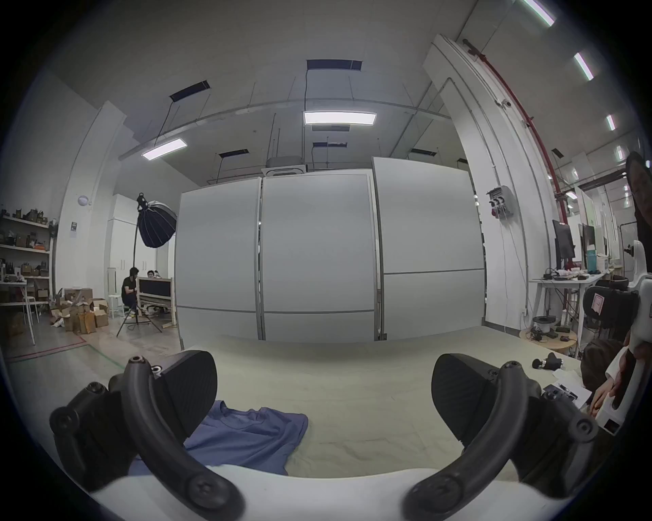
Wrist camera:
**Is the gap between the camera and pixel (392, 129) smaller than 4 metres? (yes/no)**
no

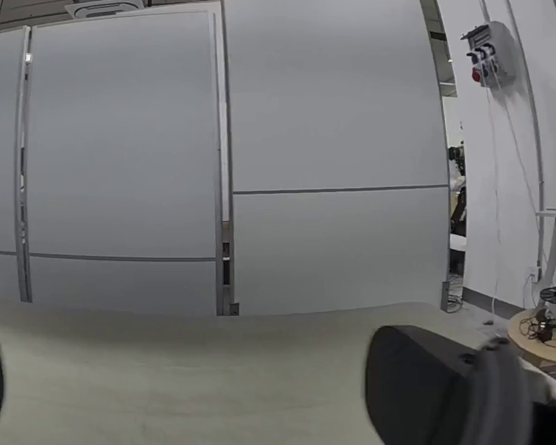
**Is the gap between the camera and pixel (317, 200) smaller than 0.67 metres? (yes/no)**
no

